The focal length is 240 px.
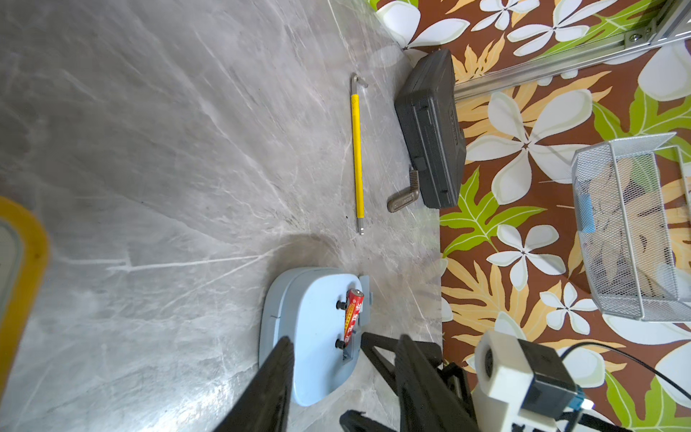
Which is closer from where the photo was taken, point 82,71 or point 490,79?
point 82,71

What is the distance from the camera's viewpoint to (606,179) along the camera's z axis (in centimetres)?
40.2

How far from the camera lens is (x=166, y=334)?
138 mm

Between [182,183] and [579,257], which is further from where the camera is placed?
[579,257]

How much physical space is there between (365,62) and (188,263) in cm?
31.2

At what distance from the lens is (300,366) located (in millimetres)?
168

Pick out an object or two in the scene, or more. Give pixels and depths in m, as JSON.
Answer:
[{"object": "yellow-handled hex key", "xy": [357, 149], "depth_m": 0.295}, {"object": "light blue alarm", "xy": [314, 336], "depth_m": 0.178}, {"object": "red battery", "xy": [353, 314], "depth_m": 0.216}]

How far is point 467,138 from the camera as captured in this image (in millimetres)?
645

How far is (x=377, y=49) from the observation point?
14.18 inches

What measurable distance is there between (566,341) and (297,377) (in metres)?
0.637

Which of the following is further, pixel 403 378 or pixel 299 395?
pixel 299 395

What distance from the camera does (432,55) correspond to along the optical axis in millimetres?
457

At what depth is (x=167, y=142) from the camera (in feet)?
0.461

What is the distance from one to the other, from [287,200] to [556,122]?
25.27 inches

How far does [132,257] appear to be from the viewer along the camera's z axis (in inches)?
4.97

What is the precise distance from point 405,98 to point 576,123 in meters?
0.421

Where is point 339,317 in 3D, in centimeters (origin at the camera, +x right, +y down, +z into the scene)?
(-0.3, 8.2, 20.5)

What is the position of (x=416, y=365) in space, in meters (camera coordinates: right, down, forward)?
(0.023, 0.045, 0.077)
